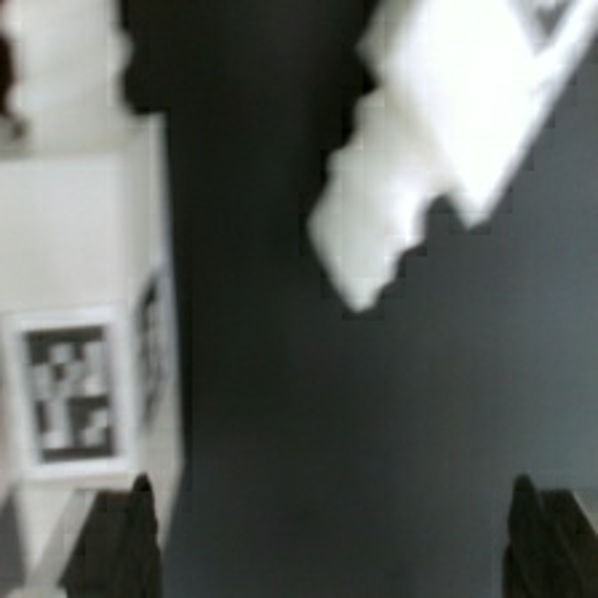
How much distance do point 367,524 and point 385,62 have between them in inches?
3.67

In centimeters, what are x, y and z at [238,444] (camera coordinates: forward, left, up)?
(13.8, 2.1, -2.8)

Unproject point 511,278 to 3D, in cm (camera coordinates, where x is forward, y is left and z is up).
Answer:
(13.1, -6.4, 0.3)

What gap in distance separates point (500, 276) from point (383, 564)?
6.9 centimetres

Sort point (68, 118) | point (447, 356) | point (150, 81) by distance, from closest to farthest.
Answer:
1. point (68, 118)
2. point (150, 81)
3. point (447, 356)

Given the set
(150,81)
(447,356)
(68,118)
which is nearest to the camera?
(68,118)

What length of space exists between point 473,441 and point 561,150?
58mm

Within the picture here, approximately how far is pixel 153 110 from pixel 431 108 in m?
0.073

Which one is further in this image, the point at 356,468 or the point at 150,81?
the point at 356,468

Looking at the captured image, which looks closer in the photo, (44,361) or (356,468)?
(44,361)

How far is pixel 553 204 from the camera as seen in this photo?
0.126m

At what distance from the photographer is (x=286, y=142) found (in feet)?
0.389

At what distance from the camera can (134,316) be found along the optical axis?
10.1cm

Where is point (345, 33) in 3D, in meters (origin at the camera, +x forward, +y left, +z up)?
(0.113, -0.011, 0.039)

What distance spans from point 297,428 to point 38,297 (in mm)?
76

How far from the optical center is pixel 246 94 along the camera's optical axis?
0.115 meters

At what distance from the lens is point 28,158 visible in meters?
0.089

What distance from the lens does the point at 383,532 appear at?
14.9cm

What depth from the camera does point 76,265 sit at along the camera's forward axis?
0.093 m

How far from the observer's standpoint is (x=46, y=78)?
9.2 centimetres

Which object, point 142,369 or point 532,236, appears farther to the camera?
point 532,236

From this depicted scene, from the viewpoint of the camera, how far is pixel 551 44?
0.291ft

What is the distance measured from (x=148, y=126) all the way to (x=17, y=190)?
0.031m
